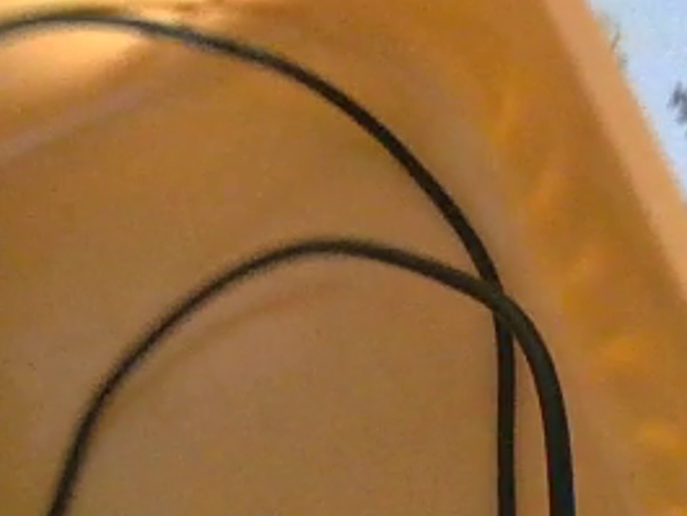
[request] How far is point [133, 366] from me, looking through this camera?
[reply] about 20.3 centimetres
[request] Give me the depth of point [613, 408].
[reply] about 18.4 centimetres
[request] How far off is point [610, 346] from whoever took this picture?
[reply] about 17.8 centimetres
